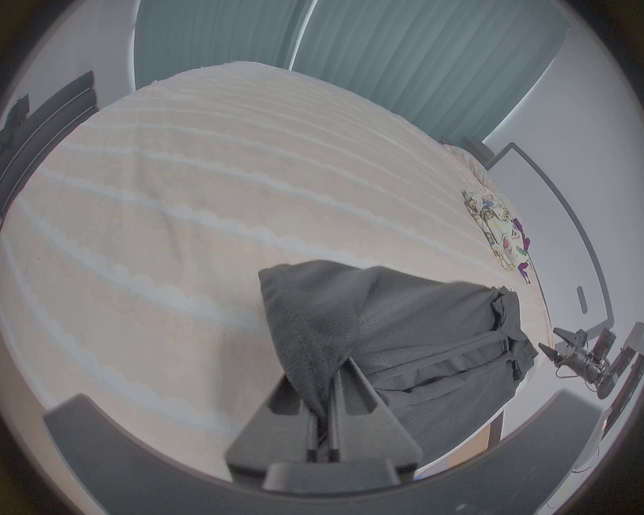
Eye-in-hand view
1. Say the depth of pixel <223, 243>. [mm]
About 142 millimeters from the camera.
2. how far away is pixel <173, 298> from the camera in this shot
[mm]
106 millimeters from the camera.
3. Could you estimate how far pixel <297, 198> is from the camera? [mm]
Estimated at 199 millimeters.
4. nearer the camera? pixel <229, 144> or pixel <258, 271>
Pixel <258, 271> is in front.
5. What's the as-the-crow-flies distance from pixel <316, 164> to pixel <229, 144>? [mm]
Straight line: 133 millimeters.
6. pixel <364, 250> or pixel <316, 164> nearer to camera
Pixel <364, 250> is the nearer one.
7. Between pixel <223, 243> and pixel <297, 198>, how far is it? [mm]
Somewhere around 100 millimeters.
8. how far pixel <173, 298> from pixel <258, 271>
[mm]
About 72 millimeters apart.
